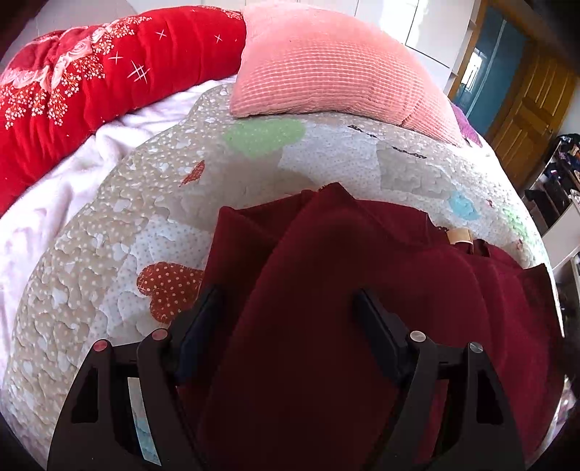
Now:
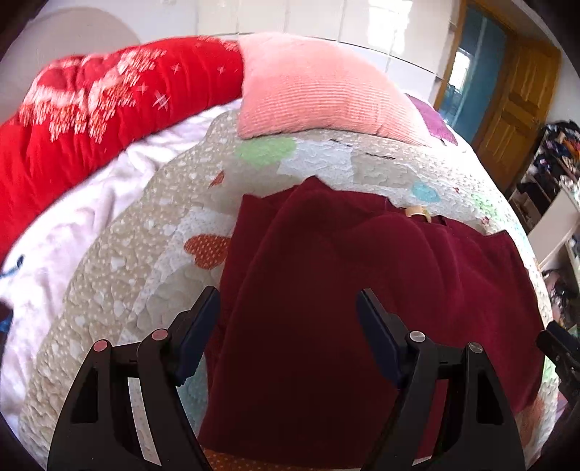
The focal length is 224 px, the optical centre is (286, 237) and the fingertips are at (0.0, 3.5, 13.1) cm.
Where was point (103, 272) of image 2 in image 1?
[45, 308]
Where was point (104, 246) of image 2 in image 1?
[47, 270]
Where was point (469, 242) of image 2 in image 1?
[514, 281]
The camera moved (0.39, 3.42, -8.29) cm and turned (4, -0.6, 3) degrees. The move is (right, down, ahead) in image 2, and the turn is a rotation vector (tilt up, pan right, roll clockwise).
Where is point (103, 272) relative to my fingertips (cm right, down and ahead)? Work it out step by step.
Same point in image 1: (45, 308)
Lens distortion: too large to triangulate
Estimated depth ≈ 16.6 cm
Right of the camera ≈ -18.2 cm
Down from the camera ≈ 3.5 cm
From the fingertips = (right, down, depth) − fingertips = (-18.2, 3.5, 16.6) − (0.0, 3.5, 13.1) = (-18.2, 0.0, 3.5) cm
Is that point where the fingertips would close? no
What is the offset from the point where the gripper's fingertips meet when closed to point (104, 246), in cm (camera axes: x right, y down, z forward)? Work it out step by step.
Same point in image 1: (47, 270)
Lens distortion: too large to triangulate
Estimated depth ≈ 18.3 cm
Right of the camera ≈ -19.6 cm
Down from the camera ≈ 1.0 cm
From the fingertips = (right, down, depth) − fingertips = (-19.6, 1.0, 18.3) − (0.0, 3.5, 13.1) = (-19.6, -2.5, 5.2) cm
Is that point where the fingertips would close? no
